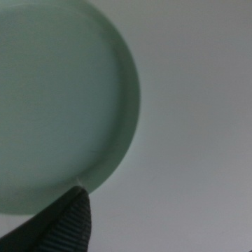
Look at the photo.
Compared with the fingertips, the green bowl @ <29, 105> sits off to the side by 13 centimetres to the left.
